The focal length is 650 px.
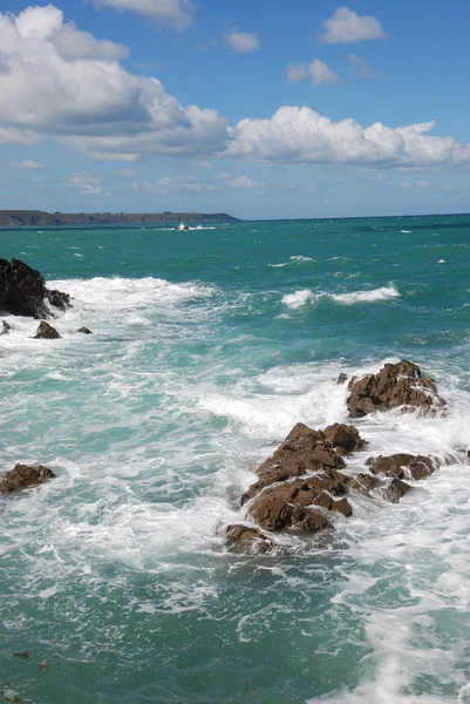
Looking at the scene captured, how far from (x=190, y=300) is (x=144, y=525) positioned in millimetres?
31361

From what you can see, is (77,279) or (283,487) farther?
(77,279)

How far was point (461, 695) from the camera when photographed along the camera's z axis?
8727mm

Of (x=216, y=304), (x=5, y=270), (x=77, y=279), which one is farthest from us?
(x=77, y=279)

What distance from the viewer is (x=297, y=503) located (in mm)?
13805

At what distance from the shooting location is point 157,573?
11.9 metres

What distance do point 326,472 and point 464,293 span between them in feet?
107

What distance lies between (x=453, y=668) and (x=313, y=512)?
185 inches

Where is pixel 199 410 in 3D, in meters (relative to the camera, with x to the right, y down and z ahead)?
(-1.14, 1.88, 21.02)

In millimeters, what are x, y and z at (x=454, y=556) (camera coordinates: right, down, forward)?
(4145, 3868, 12273)

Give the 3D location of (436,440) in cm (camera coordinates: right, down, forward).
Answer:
(555, 244, 1786)

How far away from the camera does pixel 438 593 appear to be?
439 inches

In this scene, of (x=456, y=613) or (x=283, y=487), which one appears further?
(x=283, y=487)

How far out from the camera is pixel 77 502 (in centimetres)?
1474

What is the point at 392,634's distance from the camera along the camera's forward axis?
1007 centimetres

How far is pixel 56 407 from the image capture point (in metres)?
21.3

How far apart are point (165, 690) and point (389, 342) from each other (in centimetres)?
2313

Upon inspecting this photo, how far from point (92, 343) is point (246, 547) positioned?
19699mm

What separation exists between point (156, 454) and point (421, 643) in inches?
370

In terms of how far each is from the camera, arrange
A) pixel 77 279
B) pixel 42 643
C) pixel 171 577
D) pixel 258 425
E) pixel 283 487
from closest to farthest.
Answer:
pixel 42 643
pixel 171 577
pixel 283 487
pixel 258 425
pixel 77 279

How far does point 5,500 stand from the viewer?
14805 mm

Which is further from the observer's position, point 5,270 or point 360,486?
point 5,270

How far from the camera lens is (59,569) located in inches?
472
